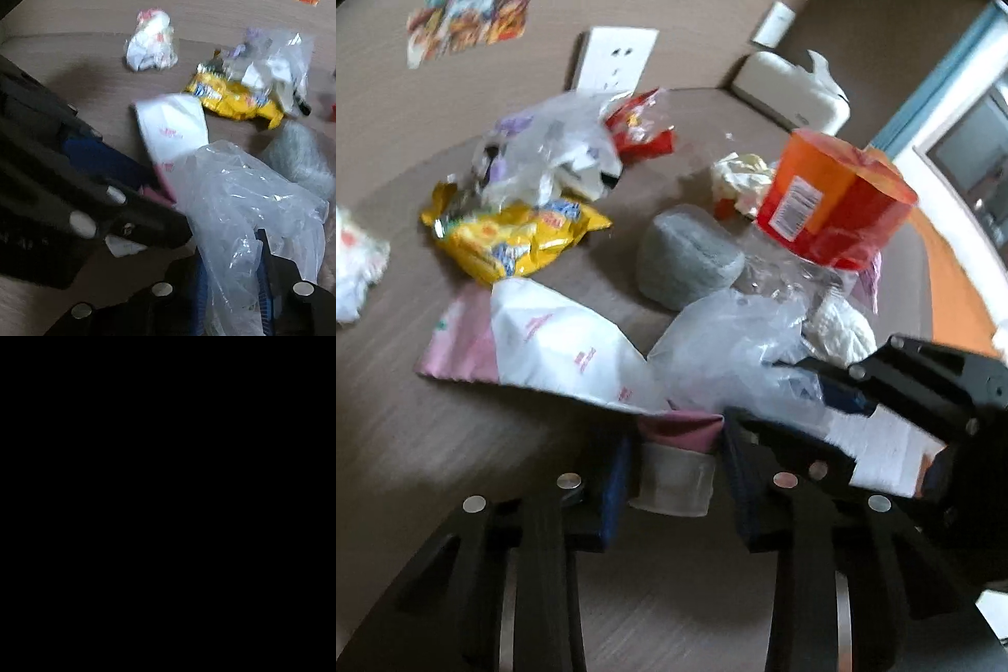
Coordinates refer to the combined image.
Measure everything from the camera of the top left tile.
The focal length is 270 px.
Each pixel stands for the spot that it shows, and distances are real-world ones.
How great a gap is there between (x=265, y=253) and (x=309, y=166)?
0.063 metres

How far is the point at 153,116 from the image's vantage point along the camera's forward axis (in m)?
0.156

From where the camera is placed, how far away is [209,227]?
0.329 ft

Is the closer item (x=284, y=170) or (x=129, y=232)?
(x=129, y=232)

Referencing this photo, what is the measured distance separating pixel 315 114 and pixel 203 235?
180 mm

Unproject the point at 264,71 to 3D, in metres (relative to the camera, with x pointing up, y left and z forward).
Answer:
(0.073, -0.068, 0.178)

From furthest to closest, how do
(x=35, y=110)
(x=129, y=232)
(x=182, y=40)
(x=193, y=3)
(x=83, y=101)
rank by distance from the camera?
(x=182, y=40) > (x=193, y=3) > (x=83, y=101) > (x=35, y=110) > (x=129, y=232)

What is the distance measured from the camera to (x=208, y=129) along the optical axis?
19.5 centimetres

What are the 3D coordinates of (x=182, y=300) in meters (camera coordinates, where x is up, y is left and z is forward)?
(-0.041, -0.003, 0.074)

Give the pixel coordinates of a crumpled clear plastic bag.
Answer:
[246, 193]

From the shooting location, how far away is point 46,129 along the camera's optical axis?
0.393ft

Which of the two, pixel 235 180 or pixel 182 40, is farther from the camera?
pixel 182 40

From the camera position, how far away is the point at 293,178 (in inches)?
4.93

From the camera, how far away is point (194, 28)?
284mm

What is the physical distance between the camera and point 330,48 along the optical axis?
0.243 m

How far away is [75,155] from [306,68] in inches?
6.82

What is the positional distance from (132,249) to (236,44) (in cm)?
26.3

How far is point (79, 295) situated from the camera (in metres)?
0.120
